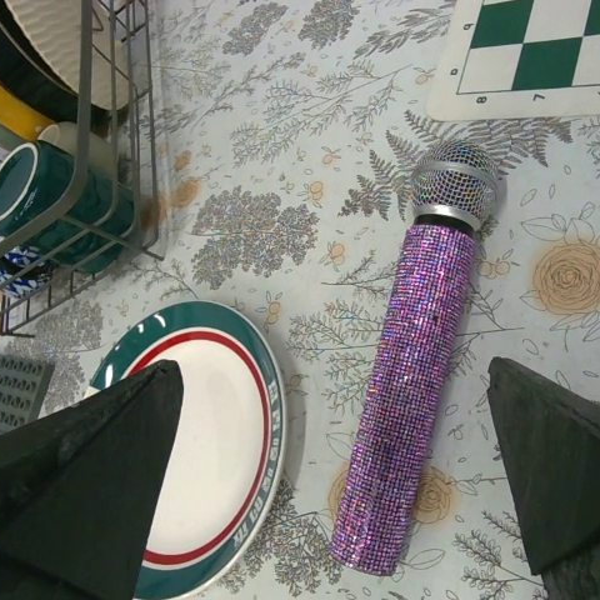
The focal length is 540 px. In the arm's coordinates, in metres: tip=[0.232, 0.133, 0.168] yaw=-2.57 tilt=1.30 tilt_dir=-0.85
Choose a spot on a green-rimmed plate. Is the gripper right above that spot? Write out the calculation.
Green-rimmed plate: at (226, 461)
Going straight down, the gripper lands at: (493, 443)
Offset right in the image ~ -0.178 m
Offset up in the image ~ 0.000 m
Image right, in the arm's axes = (cos(yaw), sin(yaw)) = (cos(-2.57), sin(-2.57)) = (-0.841, -0.541)
Image up, in the arm's axes = (-sin(yaw), cos(yaw)) = (0.541, -0.841)
Move = offset right * image right + offset up * image up = -0.178 * (-0.841, -0.541) + 0.000 * (0.541, -0.841) = (0.150, 0.096) m
Target = tip + move = (0.232, 0.133) + (0.150, 0.096) = (0.382, 0.229) m
Distance to move = sqrt(0.150**2 + 0.096**2) = 0.178 m
Lined up (within 0.02 m)? 0.178 >= 0.02, so no
